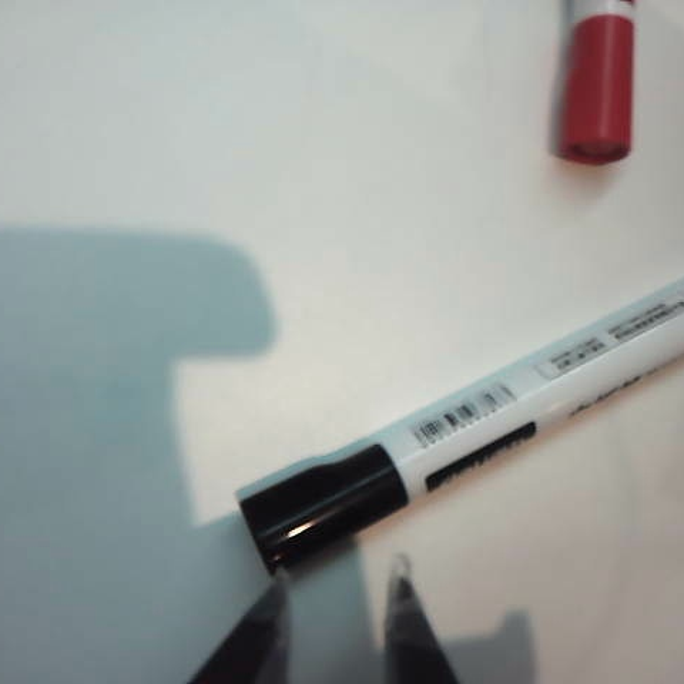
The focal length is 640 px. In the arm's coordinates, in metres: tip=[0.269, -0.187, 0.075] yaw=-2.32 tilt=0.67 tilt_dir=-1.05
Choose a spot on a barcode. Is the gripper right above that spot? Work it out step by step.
Barcode: pixel (485, 402)
Going straight down, the gripper lands at: (317, 558)
Offset right in the image ≈ 0.036 m
Offset up in the image ≈ 0.032 m
Image right, in the arm's axes = (cos(yaw), sin(yaw)) = (cos(-2.32), sin(-2.32)) = (-0.681, -0.732)
Image up, in the arm's axes = (-sin(yaw), cos(yaw)) = (0.732, -0.681)
Move = offset right × image right + offset up × image up = 0.036 × (-0.681, -0.732) + 0.032 × (0.732, -0.681) = (-0.001, -0.048) m
Goal = tip + move = (0.269, -0.187) + (-0.001, -0.048) = (0.268, -0.235) m
Length of the move = √((-0.001)² + (-0.048)²) = 0.048 m
Lined up (within 0.02 m)? 0.048 ≥ 0.02, so no
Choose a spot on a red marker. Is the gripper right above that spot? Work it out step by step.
Red marker: pixel (596, 131)
Going straight down, the gripper lands at: (317, 558)
Offset right in the image ≈ 0.062 m
Offset up in the image ≈ 0.096 m
Image right, in the arm's axes = (cos(yaw), sin(yaw)) = (cos(-2.32), sin(-2.32)) = (-0.681, -0.732)
Image up, in the arm's axes = (-sin(yaw), cos(yaw)) = (0.732, -0.681)
Move = offset right × image right + offset up × image up = 0.062 × (-0.681, -0.732) + 0.096 × (0.732, -0.681) = (0.028, -0.111) m
Goal = tip + move = (0.269, -0.187) + (0.028, -0.111) = (0.297, -0.298) m
Length of the move = √(0.028² + (-0.111)²) = 0.114 m
Lined up (within 0.02 m)? 0.114 ≥ 0.02, so no
